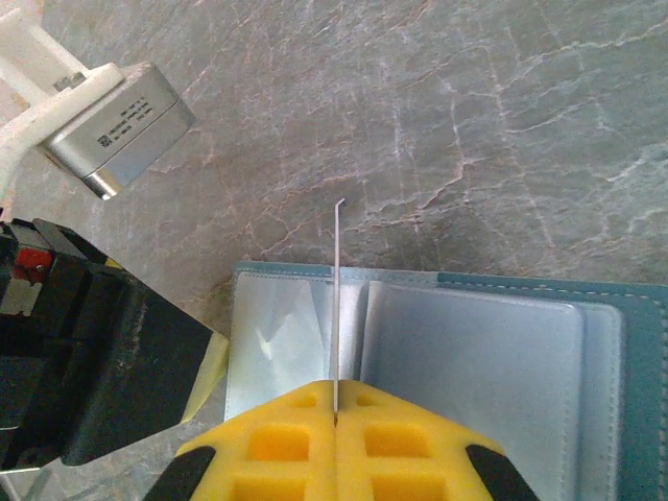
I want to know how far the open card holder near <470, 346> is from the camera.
Depth: 11.2 centimeters.
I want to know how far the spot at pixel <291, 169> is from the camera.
Depth: 17.5 centimeters.
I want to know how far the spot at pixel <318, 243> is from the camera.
Depth: 16.0 centimeters.
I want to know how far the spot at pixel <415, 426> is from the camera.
Depth: 7.0 centimeters.
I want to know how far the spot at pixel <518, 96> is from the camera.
Depth: 11.8 centimeters.
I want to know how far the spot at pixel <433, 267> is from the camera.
Depth: 12.9 centimeters.
